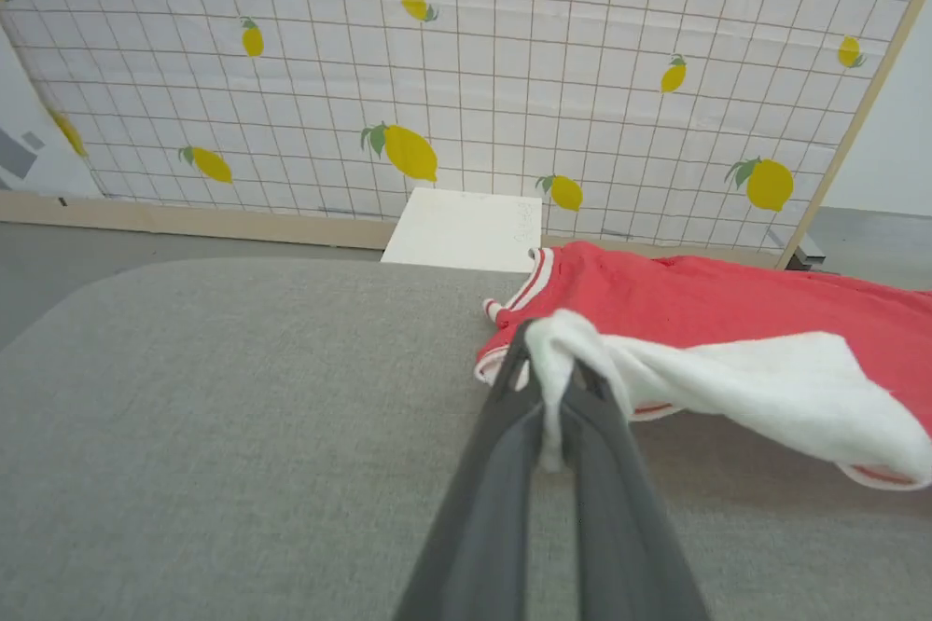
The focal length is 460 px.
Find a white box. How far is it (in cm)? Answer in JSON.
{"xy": [466, 228], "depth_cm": 70.2}
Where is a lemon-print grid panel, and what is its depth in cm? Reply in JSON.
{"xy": [493, 94], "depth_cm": 66.5}
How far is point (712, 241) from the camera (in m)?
0.826
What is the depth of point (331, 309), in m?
0.257
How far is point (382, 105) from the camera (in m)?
0.681
